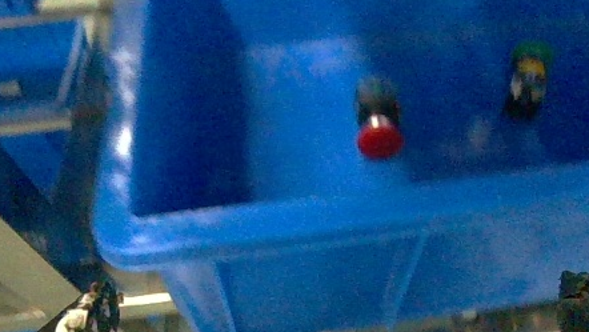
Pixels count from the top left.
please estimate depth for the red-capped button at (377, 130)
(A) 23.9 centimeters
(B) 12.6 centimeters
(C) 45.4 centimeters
C

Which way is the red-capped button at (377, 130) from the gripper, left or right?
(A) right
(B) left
A

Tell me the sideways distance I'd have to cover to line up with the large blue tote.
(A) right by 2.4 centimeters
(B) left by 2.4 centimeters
B

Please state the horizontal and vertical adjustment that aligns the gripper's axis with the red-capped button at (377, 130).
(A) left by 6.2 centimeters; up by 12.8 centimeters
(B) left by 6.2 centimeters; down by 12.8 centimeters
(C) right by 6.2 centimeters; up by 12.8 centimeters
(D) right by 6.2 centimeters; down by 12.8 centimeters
D

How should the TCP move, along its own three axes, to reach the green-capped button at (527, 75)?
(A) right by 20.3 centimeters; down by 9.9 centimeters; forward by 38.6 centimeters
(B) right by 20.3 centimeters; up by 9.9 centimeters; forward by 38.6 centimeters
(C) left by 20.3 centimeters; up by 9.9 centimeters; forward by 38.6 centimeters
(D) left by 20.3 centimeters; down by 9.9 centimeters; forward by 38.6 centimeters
A

